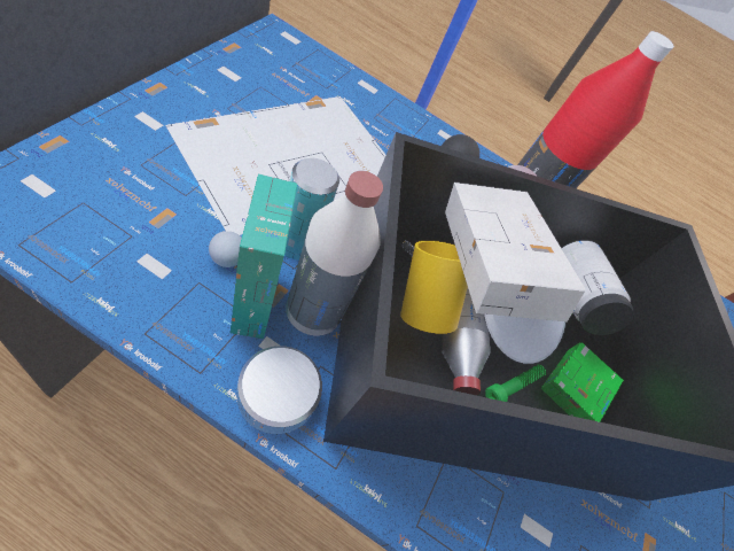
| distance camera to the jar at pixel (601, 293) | 53 cm |
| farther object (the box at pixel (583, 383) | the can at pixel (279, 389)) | the box |
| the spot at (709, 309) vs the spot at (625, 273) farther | the spot at (625, 273) |
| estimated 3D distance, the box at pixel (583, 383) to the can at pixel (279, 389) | 38 cm |
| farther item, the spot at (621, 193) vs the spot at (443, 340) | the spot at (621, 193) |
